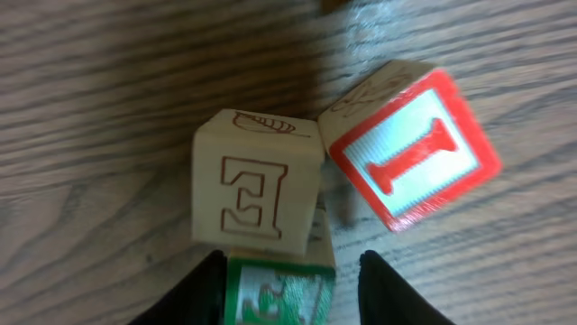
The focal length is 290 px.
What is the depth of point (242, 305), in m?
0.081
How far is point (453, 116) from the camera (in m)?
0.062
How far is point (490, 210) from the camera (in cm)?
10.4
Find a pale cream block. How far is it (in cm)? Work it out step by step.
Position in the image: (257, 150)
Edge pixels: (193, 172), (317, 189)
Apparent size = √((317 - 193)² + (189 - 172)²) = 125 px
Actual size ≈ 3.0 cm
Distance = focal length · actual size / apparent size = 290 · 3.0 / 125 = 7.0 cm
